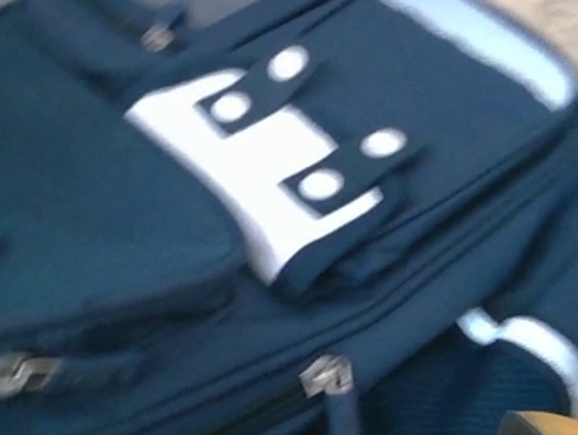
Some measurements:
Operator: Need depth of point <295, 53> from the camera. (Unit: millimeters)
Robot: Approximately 308 millimeters.
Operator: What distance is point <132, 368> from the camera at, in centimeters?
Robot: Approximately 18.0 centimeters.
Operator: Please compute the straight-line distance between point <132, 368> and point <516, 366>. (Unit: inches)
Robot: Approximately 5.2 inches.
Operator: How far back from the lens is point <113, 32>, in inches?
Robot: Approximately 13.0 inches.
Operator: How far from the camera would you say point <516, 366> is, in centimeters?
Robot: Approximately 23.5 centimeters.
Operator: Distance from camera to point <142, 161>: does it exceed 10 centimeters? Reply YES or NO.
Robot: YES.
